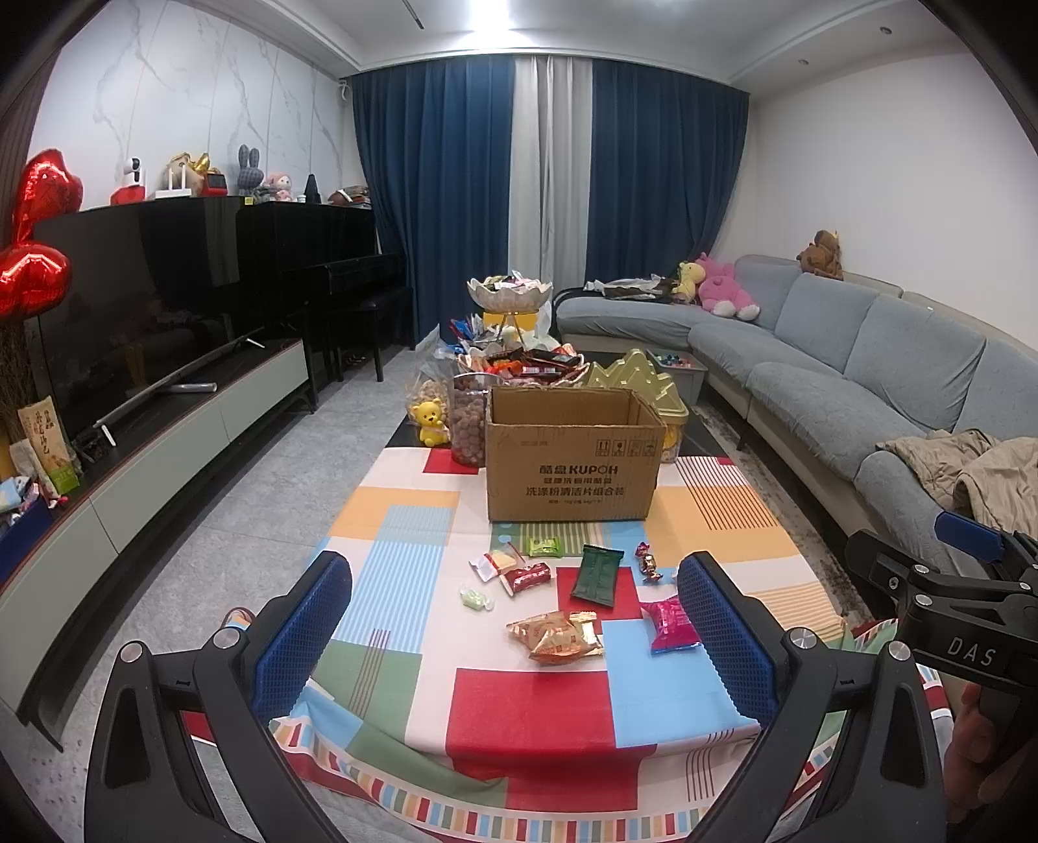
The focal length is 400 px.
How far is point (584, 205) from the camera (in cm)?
251.8
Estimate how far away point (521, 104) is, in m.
2.086
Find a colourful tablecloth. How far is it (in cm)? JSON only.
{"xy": [532, 707], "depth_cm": 31.3}
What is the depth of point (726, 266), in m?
2.531
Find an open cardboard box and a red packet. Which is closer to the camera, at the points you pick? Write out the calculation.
Open cardboard box: at (575, 471), depth: about 51.4 cm
Red packet: at (524, 578), depth: about 44.6 cm
Comparison: 44.6 < 51.4
Closer to the camera: red packet
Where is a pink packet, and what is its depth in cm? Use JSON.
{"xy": [670, 624], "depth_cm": 36.5}
